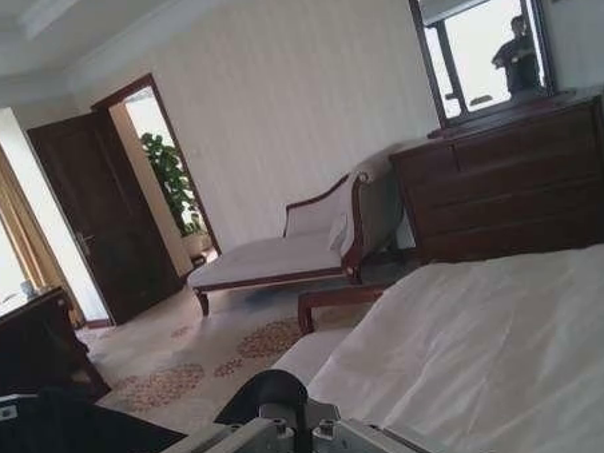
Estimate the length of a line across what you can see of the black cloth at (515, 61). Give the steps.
Real size ≈ 29.2 cm
Edges: (509, 41), (525, 89)
Apparent size = sqrt((525 - 509)^2 + (89 - 41)^2) = 51 px
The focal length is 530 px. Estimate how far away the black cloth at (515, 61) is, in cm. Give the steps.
Depth = focal length * real size / apparent size = 530 * 29.2 / 51 = 303.5 cm
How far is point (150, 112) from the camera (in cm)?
522.9
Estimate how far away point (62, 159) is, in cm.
475.6
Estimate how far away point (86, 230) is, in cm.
488.6
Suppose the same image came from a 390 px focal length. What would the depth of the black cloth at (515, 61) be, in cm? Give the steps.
Depth = focal length * real size / apparent size = 390 * 29.2 / 51 = 223.3 cm
